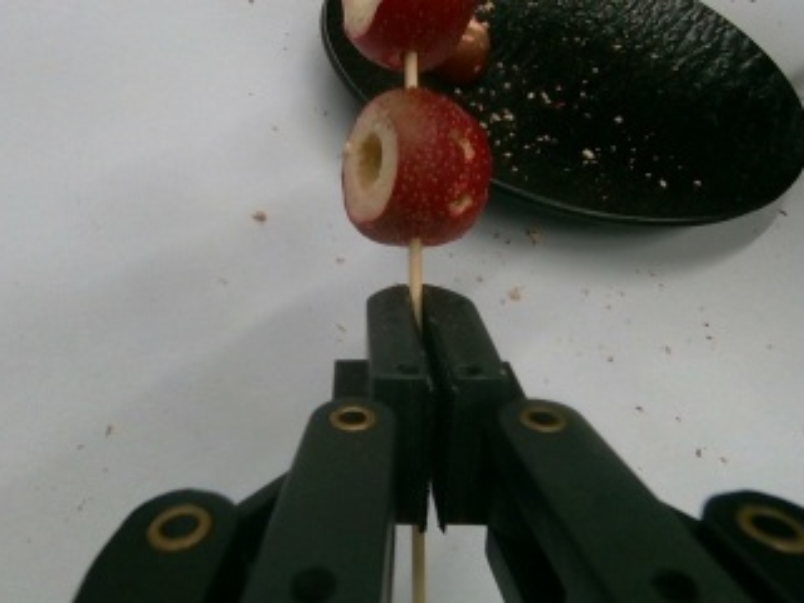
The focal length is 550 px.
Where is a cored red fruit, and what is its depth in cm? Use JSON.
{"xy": [415, 172], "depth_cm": 9.0}
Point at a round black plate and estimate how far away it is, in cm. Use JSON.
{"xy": [634, 106], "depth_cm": 23.9}
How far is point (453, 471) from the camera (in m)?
0.079
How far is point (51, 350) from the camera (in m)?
0.150
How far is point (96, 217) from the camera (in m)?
0.178
